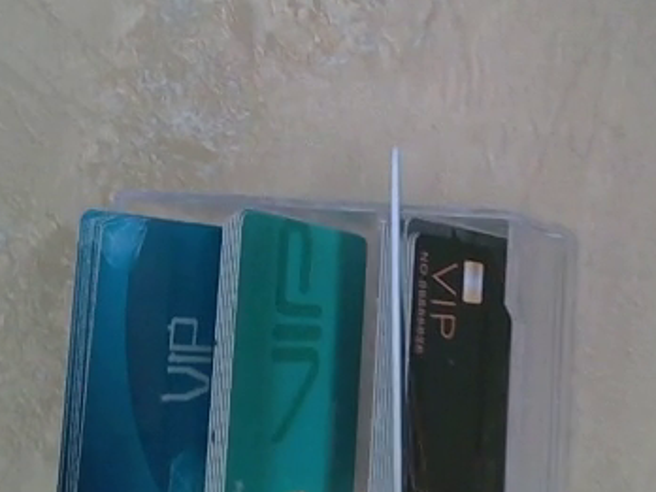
- Identify whichever of the spot at pixel (76, 389) and the spot at pixel (379, 129) lies farther from the camera.
- the spot at pixel (379, 129)
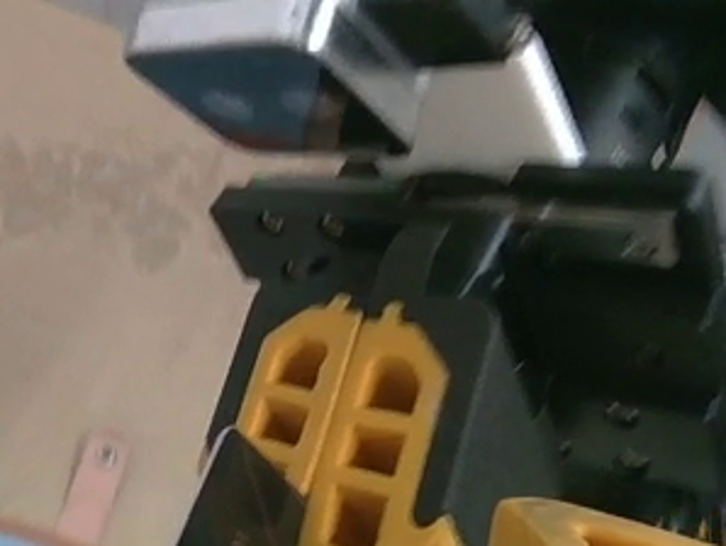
- Identify whichever of the spot at pixel (705, 188) and the spot at pixel (123, 201) lies farther from the camera.
- the spot at pixel (123, 201)
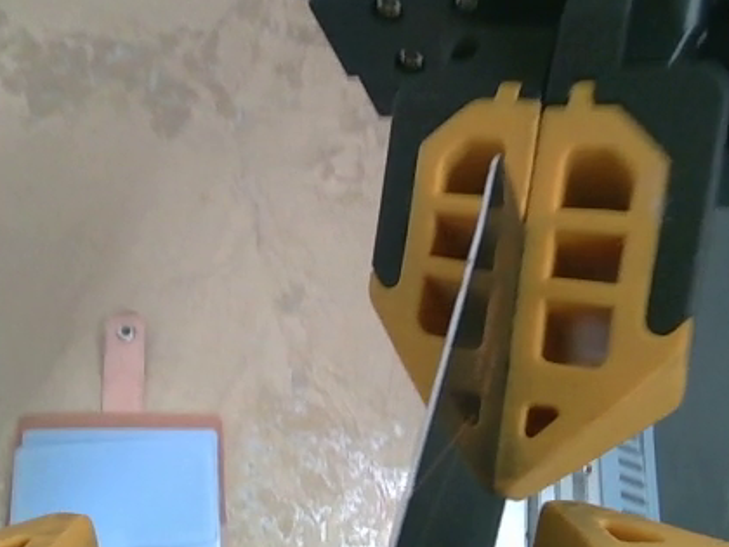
- Identify whichever of the spot at pixel (372, 28) and the spot at pixel (479, 235) lies farther from the camera.
- the spot at pixel (372, 28)
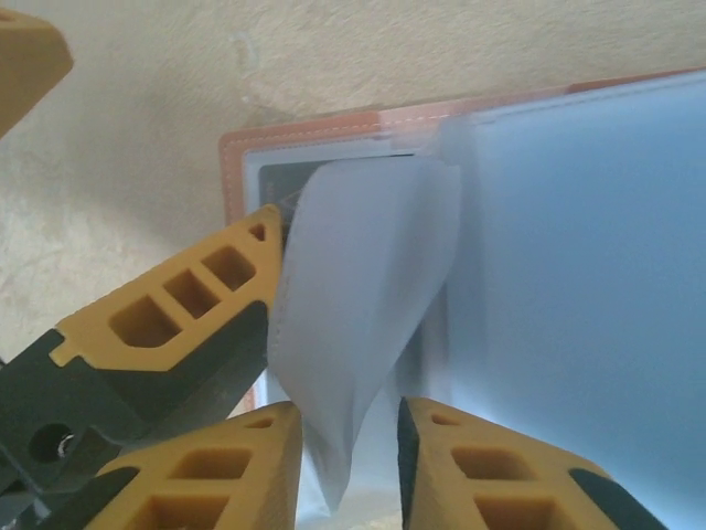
- Identify whichever of the spot at pixel (179, 263) and the spot at pixel (242, 472) lies farther from the camera.
- the spot at pixel (179, 263)
